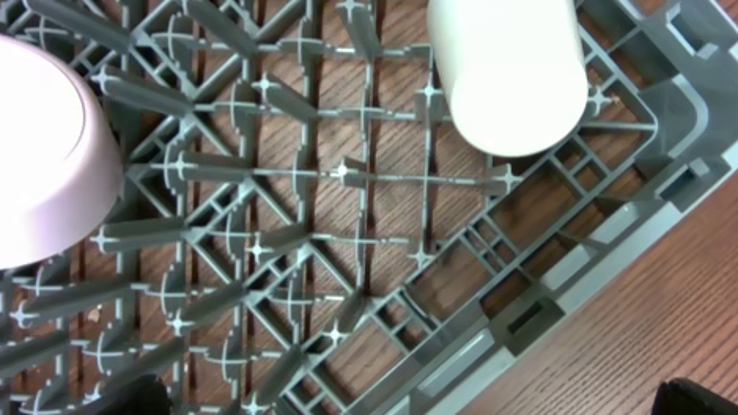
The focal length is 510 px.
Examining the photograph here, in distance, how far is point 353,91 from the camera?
324 mm

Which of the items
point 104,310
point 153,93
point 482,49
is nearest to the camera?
point 482,49

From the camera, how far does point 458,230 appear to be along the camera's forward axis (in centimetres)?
31.6

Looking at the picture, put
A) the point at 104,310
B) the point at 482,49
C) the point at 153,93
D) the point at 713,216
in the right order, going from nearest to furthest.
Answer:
the point at 482,49
the point at 153,93
the point at 713,216
the point at 104,310

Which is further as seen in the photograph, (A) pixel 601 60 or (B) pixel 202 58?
(B) pixel 202 58

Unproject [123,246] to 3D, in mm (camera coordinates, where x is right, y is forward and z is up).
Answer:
(-119, 258, -19)

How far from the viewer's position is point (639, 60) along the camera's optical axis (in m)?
0.274

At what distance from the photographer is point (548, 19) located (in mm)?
206

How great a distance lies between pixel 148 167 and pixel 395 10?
181 millimetres

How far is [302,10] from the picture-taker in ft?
1.053

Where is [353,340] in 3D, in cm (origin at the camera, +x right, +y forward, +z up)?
(-0.9, 32.2, -8.4)

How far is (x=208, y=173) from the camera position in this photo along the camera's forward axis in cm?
26.3

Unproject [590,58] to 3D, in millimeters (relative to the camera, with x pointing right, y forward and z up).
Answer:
(130, 290, 87)

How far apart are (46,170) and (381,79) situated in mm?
185

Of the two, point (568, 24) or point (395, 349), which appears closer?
point (568, 24)

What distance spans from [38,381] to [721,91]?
430 mm

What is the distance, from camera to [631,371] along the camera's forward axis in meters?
0.312

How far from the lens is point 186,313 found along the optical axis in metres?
0.247

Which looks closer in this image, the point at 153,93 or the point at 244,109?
the point at 153,93

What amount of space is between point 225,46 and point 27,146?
0.121 meters

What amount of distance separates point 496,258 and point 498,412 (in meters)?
0.104

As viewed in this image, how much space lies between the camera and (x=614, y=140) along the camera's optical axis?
297mm

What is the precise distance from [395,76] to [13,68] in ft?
0.647
